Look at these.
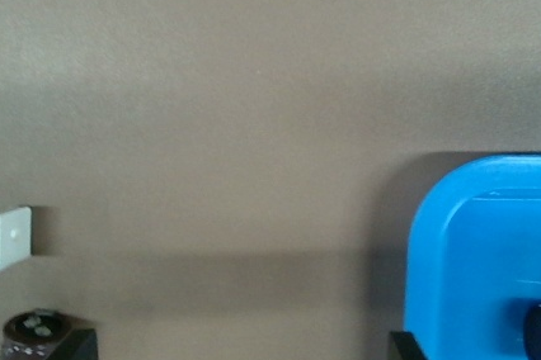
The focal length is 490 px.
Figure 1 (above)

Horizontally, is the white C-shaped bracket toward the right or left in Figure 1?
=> Left
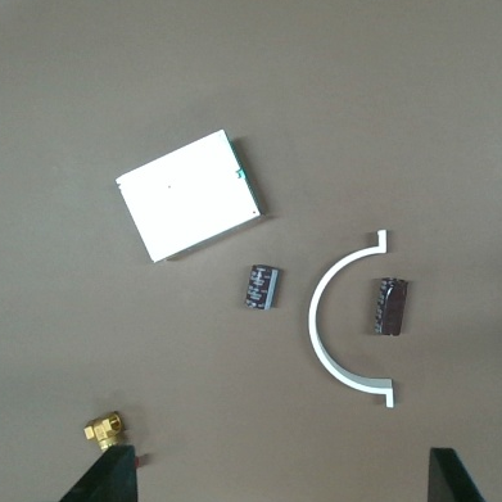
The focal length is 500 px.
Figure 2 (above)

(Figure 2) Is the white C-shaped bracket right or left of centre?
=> Right
